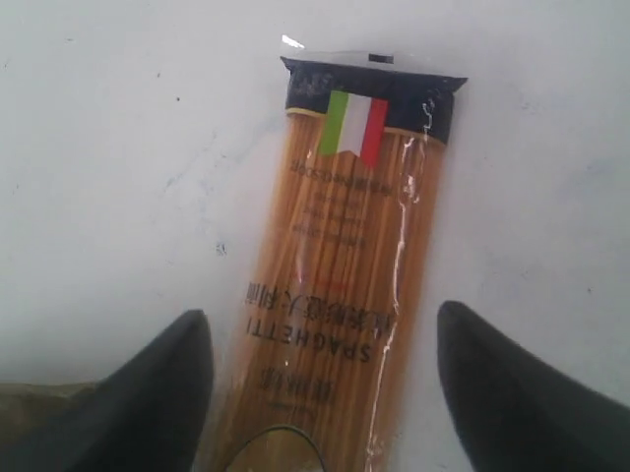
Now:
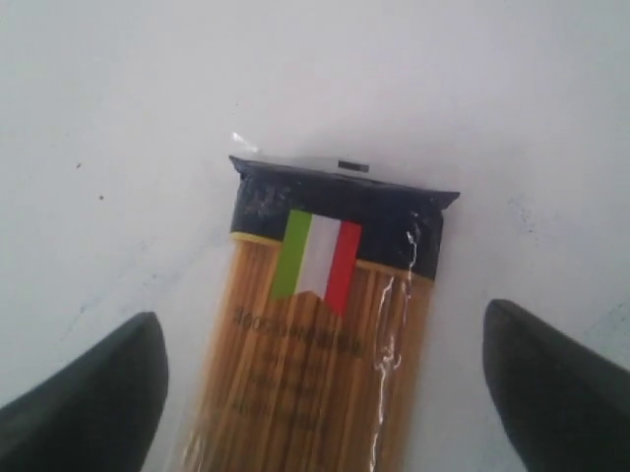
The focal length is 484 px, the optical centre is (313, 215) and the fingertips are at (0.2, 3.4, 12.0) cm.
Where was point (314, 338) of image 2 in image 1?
[353, 184]
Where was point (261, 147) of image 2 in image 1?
[306, 45]
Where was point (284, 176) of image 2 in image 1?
[326, 66]
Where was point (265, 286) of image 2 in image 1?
[314, 146]
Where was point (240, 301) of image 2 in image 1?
[296, 156]
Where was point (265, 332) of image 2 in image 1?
[315, 178]
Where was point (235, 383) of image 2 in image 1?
[295, 213]
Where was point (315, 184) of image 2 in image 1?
[351, 71]
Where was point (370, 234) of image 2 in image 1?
[395, 107]
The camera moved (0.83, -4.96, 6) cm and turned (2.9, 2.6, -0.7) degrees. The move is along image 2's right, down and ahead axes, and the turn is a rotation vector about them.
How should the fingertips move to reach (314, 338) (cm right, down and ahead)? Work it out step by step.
In image 1: (353, 184)
Lens distortion: small
Without the rotation = (353, 184) rotated by (-2.9, -2.6, 0.7) degrees = (331, 209)
Shift in y = 209 - 338 = -129 px
Pixels from centre = 209 - 215 = -6 px
Depth = (focal length × move down - pixels from centre × move ahead) / shift = (484 × (-4.96) - (-6) × 6) / (-129) = (-2400.64 - (-36)) / (-129) = -2364.64 / (-129) = 18.3 cm
Right of the camera = (x - centre x) × depth / focal length = (314 - 313) × 18.3 / 484 = 0.0 cm
Down from the camera = (y - centre y) × depth / focal length = (338 - 215) × 18.3 / 484 = 4.7 cm
From the fingertips = (right, down, depth) - fingertips = (0.0, 4.7, 18.3) - (0.2, 3.4, 12.0) = (-0.2, 1.3, 6.3) cm
Between the fingers? no
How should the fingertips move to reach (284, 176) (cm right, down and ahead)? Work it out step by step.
In image 1: (326, 66)
Lens distortion: small
Without the rotation = (326, 66) rotated by (-2.9, -2.6, 0.7) degrees = (306, 93)
Shift in y = 93 - 176 = -83 px
Pixels from centre = 93 - 215 = -122 px
Depth = (focal length × move down - pixels from centre × move ahead) / shift = (484 × (-4.96) - (-122) × 6) / (-83) = (-2400.64 - (-732)) / (-83) = -1668.64 / (-83) = 20.1 cm
Right of the camera = (x - centre x) × depth / focal length = (284 - 313) × 20.1 / 484 = -1.2 cm
Down from the camera = (y - centre y) × depth / focal length = (176 - 215) × 20.1 / 484 = -1.6 cm
From the fingertips = (right, down, depth) - fingertips = (-1.2, -1.6, 20.1) - (0.2, 3.4, 12.0) = (-1.4, -5.0, 8.1) cm
Between the fingers? no
